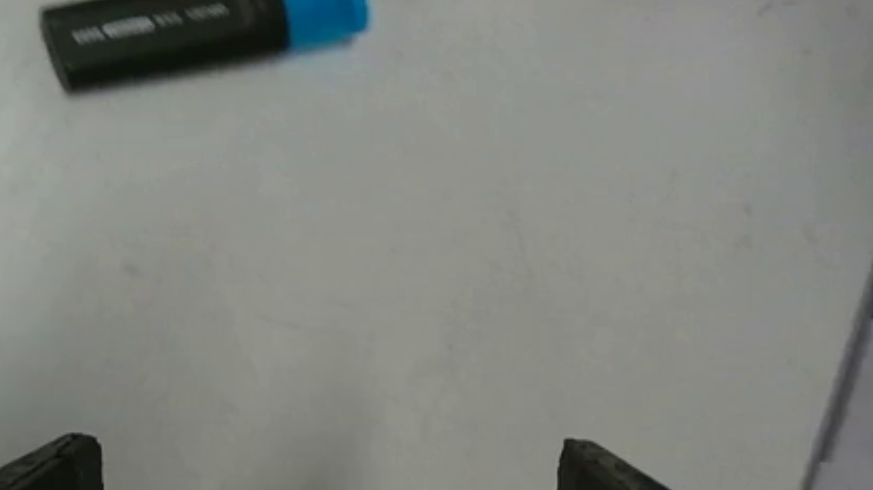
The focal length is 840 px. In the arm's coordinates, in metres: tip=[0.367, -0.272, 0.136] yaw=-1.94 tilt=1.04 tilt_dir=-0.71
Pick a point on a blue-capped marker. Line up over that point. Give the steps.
Blue-capped marker: pixel (200, 20)
Spot straight below the gripper: (141, 440)
Error right in the picture: about 0.010 m
Error up in the picture: about 0.126 m
Picture right, in the arm's axes = (cos(yaw), sin(yaw)) = (cos(-1.94), sin(-1.94)) = (-0.361, -0.933)
Picture up, in the arm's axes = (-sin(yaw), cos(yaw)) = (0.933, -0.361)
Move = error right * picture right + error up * picture up = 0.010 * (-0.361, -0.933) + 0.126 * (0.933, -0.361) = (0.114, -0.055) m
Goal = tip + move = (0.367, -0.272) + (0.114, -0.055) = (0.481, -0.327) m
Length of the move = sqrt(0.114^2 + (-0.055)^2) = 0.127 m
Lined up before the move (within 0.02 m)? 0.127 >= 0.02, so no
